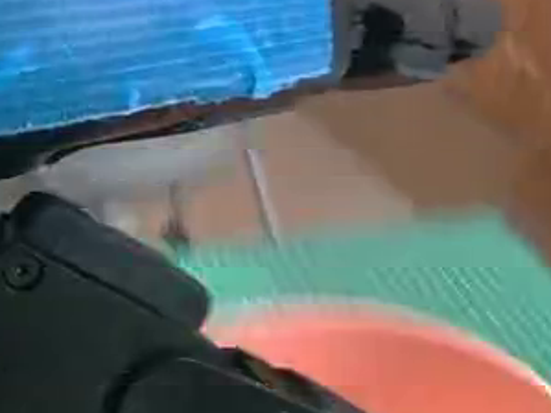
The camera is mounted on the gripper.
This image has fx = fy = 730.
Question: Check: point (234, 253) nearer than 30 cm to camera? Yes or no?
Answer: No.

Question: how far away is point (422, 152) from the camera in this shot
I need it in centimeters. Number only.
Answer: 204

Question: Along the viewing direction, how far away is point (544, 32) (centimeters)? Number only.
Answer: 186

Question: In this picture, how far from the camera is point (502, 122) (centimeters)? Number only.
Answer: 207

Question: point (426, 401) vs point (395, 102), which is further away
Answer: point (395, 102)

